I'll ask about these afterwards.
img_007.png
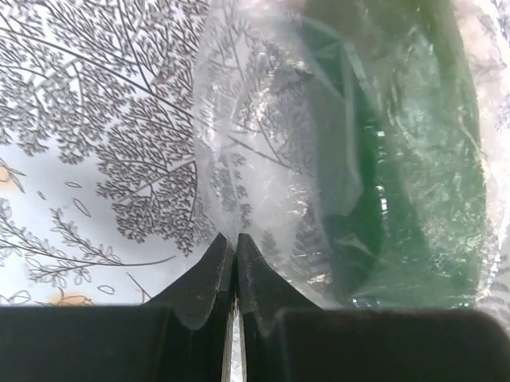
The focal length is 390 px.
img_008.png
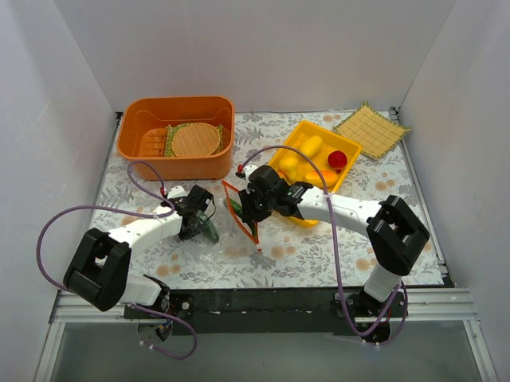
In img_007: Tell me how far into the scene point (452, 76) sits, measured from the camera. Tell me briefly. Depth: 133 mm.
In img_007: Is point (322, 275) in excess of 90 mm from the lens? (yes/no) yes
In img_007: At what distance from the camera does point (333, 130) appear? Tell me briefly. 143 mm.
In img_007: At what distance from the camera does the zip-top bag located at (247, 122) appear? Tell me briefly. Roughly 140 mm from the viewpoint.
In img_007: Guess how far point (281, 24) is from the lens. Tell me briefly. I'd estimate 130 mm.
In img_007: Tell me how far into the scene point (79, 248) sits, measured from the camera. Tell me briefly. It's 157 mm away.
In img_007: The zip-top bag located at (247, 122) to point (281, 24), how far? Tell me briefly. My estimate is 35 mm.
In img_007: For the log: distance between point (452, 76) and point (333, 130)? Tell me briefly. Straight line: 43 mm.
